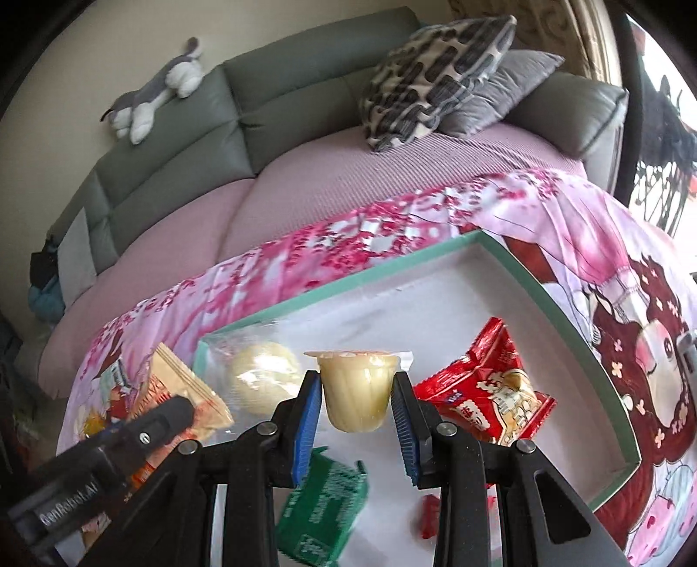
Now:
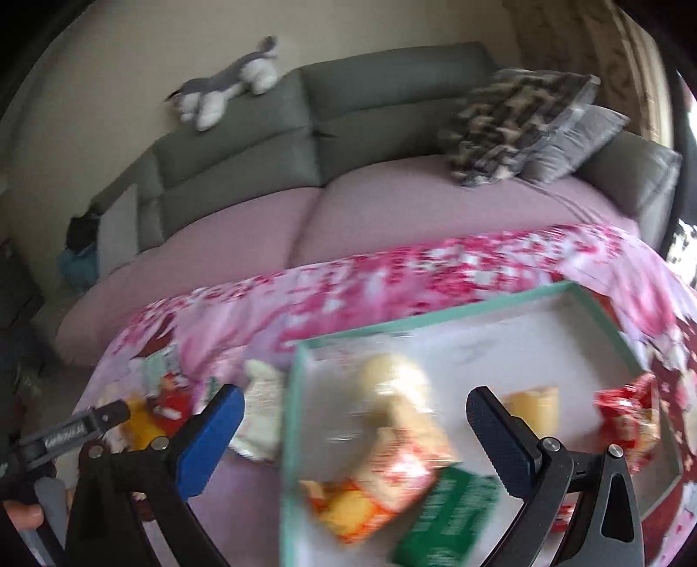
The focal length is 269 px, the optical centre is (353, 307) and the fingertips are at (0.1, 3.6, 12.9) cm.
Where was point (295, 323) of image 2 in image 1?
[207, 320]
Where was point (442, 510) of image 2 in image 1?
[304, 496]
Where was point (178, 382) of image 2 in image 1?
[123, 392]
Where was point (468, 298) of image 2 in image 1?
[360, 268]
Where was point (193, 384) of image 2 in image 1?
[131, 392]
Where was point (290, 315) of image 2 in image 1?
[205, 313]
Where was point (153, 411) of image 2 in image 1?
[108, 422]
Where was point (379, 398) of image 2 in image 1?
[242, 390]
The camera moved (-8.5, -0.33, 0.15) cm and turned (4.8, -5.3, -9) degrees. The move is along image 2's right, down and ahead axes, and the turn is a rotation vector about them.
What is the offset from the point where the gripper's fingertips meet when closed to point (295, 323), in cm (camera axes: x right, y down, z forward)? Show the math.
Match in image 1: (207, 320)
Lens distortion: too large to triangulate
Depth by eye ≈ 31.0 cm
Right of the camera = (x - centre x) · depth / focal length = (295 - 353) · 31.0 / 269 = -6.7 cm
Down from the camera = (y - centre y) · depth / focal length = (323 - 307) · 31.0 / 269 = 1.8 cm
Offset = (right, down, depth) - fingertips = (-6.7, 1.8, 31.0) - (0.1, 3.6, 12.9) = (-6.8, -1.8, 18.1) cm
Between the fingers? no
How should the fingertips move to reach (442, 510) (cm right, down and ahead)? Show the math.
Match in image 1: (304, 496)
Lens distortion: too large to triangulate
Depth by eye ≈ 11.7 cm
Right of the camera ≈ 5.2 cm
Down from the camera ≈ 11.8 cm
Offset = (right, down, depth) - fingertips = (5.2, 11.8, 11.7) - (0.1, 3.6, 12.9) = (5.1, 8.2, -1.2) cm
Between the fingers? no
